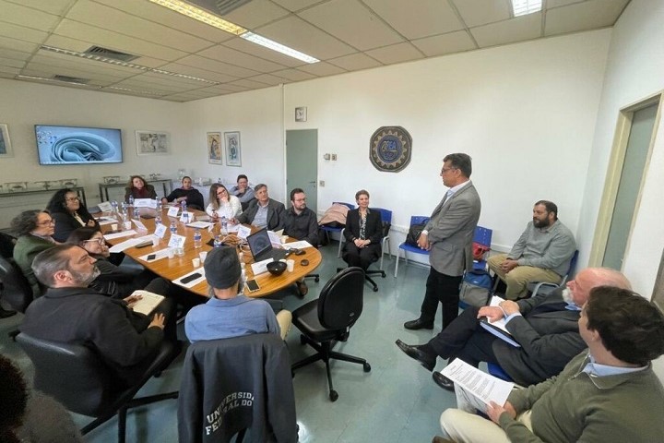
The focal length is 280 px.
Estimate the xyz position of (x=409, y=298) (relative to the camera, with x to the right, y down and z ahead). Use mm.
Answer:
(909, 898, 3268)

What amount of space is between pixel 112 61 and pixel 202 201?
8.27 feet

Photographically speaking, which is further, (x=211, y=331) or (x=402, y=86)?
(x=402, y=86)

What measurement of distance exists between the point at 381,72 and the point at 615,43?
248 cm

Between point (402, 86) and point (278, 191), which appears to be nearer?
point (402, 86)

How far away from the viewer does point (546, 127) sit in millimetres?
3049

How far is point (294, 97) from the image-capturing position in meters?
5.21

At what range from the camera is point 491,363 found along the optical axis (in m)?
1.75

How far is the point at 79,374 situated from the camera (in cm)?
127

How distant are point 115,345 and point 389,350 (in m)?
1.92

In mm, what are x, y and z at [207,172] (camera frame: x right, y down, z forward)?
(-3306, -1315, 7469)

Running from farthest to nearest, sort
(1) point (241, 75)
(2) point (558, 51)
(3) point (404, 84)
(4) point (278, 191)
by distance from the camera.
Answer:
(4) point (278, 191)
(1) point (241, 75)
(3) point (404, 84)
(2) point (558, 51)

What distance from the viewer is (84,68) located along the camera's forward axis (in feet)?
14.3

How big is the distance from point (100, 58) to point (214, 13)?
2.57 meters

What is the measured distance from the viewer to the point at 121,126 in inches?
259

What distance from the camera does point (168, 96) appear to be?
264 inches

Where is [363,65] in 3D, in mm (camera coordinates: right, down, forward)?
(455, -2236, 4008)

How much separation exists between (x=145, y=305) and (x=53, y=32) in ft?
10.8

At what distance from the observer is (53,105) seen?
5633 millimetres

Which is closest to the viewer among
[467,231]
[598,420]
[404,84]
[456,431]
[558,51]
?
[598,420]

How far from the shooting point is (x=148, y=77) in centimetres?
491

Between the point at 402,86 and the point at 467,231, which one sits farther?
the point at 402,86

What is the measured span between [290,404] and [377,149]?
12.1ft
